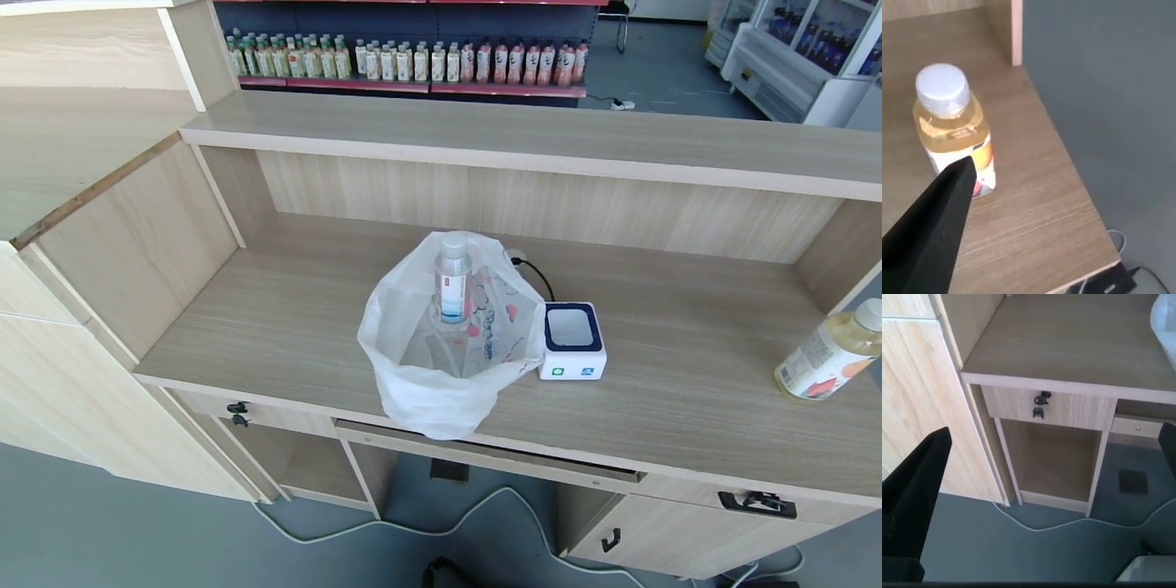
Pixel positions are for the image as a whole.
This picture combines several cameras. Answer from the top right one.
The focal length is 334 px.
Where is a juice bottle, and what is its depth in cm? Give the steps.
Pixel: (953, 129)
Edges: (922, 143), (985, 119)
Apparent size = √((985 - 922)² + (143 - 119)²) = 67 px
Actual size ≈ 5.9 cm
Depth = focal length · actual size / apparent size = 334 · 5.9 / 67 = 29.4 cm
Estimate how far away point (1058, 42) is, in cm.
177.4
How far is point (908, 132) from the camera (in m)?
0.453
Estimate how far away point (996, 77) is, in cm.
52.8
